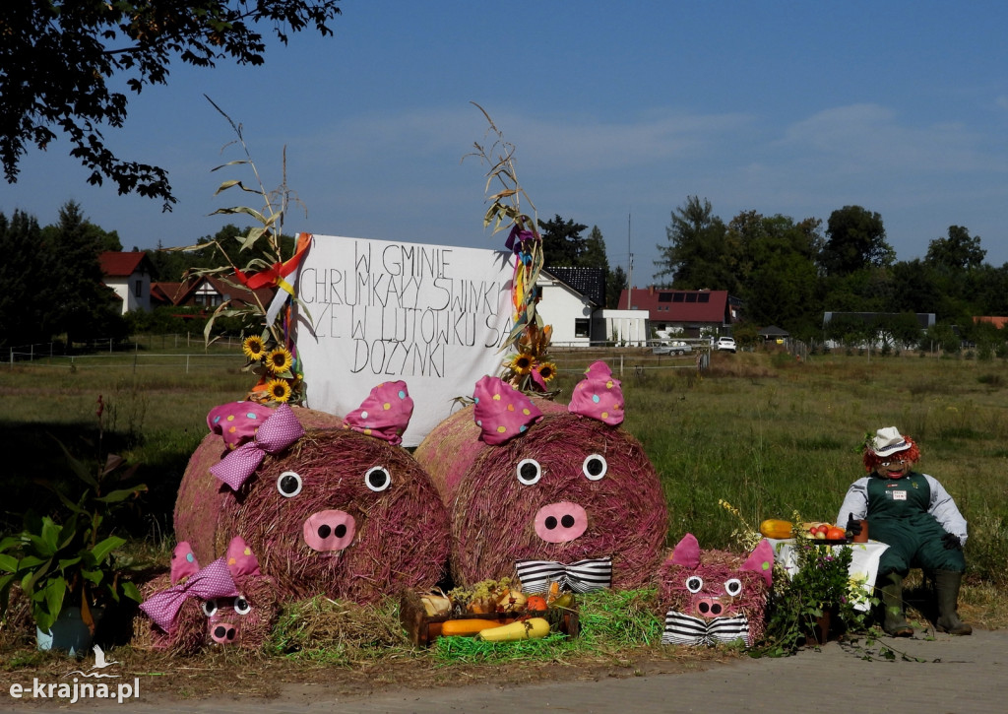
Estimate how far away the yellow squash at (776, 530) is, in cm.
685.9
